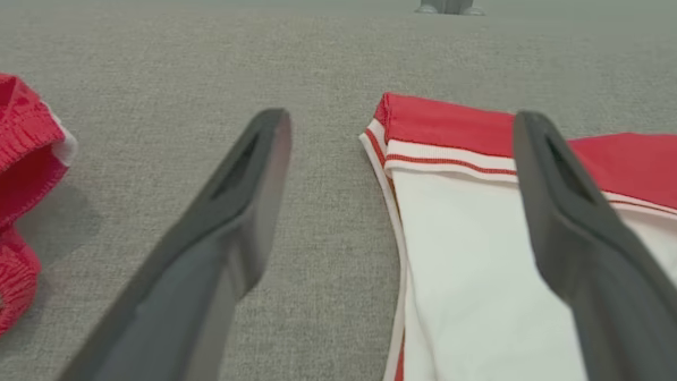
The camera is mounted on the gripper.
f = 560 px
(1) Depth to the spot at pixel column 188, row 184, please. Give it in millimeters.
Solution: It's 297 mm away.
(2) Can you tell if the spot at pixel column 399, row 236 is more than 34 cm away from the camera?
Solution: No
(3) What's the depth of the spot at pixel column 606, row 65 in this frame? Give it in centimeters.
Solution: The camera is 40.6 cm from the spot at pixel column 606, row 65.
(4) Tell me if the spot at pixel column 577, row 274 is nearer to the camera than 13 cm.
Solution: Yes
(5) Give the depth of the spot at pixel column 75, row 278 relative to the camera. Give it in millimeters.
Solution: Roughly 259 mm.
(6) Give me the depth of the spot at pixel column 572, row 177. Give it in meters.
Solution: It's about 0.092 m away.
